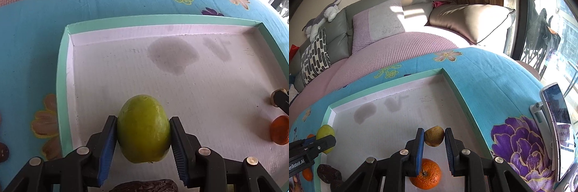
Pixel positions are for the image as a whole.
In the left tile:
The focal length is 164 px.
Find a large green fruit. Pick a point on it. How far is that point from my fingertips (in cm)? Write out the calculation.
Where the fingertips would meet: at (141, 119), depth ≈ 13.1 cm
Large green fruit: at (143, 142), depth ≈ 9.7 cm
Forward = object depth − fingertip depth = 9.7 − 13.1 = -3.4 cm
Right of the fingertips ≈ 0.2 cm
Down from the fingertips ≈ 0.6 cm
Distance = √(forward² + right² + down²) = √((-3.4)² + 0.2² + 0.6²) = 3.5 cm
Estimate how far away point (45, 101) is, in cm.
13.8
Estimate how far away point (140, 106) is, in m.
0.108
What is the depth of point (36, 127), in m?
0.124
